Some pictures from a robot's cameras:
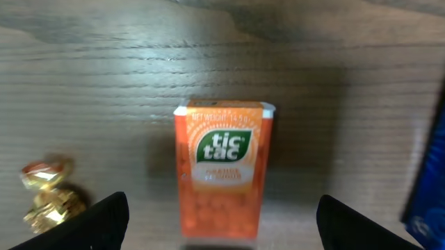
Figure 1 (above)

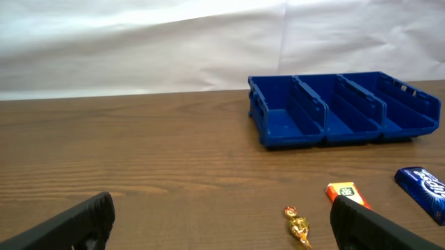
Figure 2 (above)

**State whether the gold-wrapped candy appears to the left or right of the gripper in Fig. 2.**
Right

